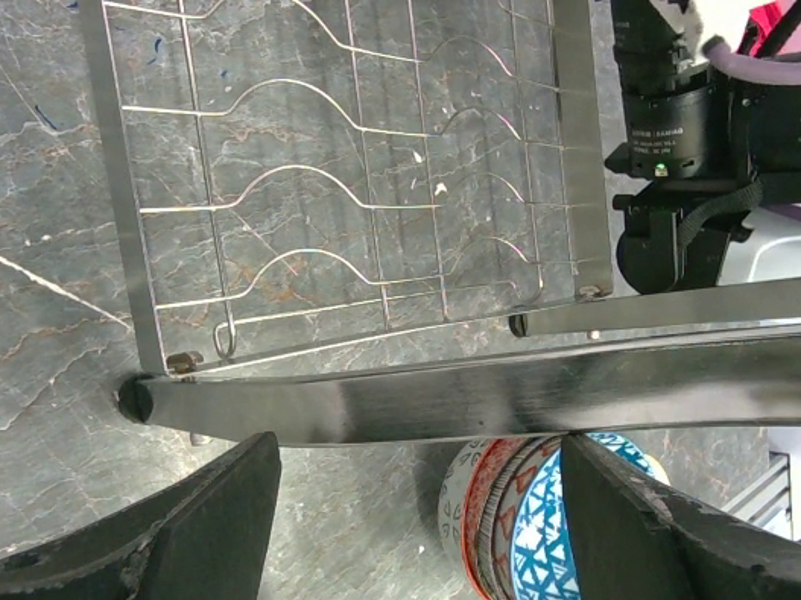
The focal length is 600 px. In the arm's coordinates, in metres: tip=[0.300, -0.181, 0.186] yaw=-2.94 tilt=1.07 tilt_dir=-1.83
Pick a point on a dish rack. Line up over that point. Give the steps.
Dish rack: at (336, 173)
Where the gripper would land: (416, 440)
Offset right in the picture: about 0.080 m (measured in the arm's xy plane; from this camera angle, the point appears left of the landing spot)
Offset up in the picture: about 0.132 m
Picture right, in the arm's axes = (cos(yaw), sin(yaw)) = (cos(-2.94), sin(-2.94)) = (-0.980, -0.200)
Picture up, in the arm's axes = (-sin(yaw), cos(yaw)) = (0.200, -0.980)
Move = offset right * picture right + offset up * picture up = 0.080 * (-0.980, -0.200) + 0.132 * (0.200, -0.980) = (-0.052, -0.145) m
Target = tip + move = (0.300, -0.181) + (-0.052, -0.145) = (0.248, -0.326) m
Length of the move = sqrt((-0.052)^2 + (-0.145)^2) = 0.154 m
Already lined up (within 0.02 m)? 0.154 >= 0.02, so no
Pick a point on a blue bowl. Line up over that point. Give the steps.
Blue bowl: at (543, 562)
Where the gripper would land: (416, 440)
Offset right in the picture: about 0.142 m
Offset up in the picture: about -0.078 m
Picture right, in the arm's axes = (cos(yaw), sin(yaw)) = (cos(-2.94), sin(-2.94)) = (-0.980, -0.200)
Picture up, in the arm's axes = (-sin(yaw), cos(yaw)) = (0.200, -0.980)
Move = offset right * picture right + offset up * picture up = 0.142 * (-0.980, -0.200) + (-0.078) * (0.200, -0.980) = (-0.155, 0.048) m
Target = tip + move = (0.300, -0.181) + (-0.155, 0.048) = (0.145, -0.133) m
Length of the move = sqrt((-0.155)^2 + 0.048^2) = 0.162 m
Already lined up (within 0.02 m)? 0.162 >= 0.02, so no
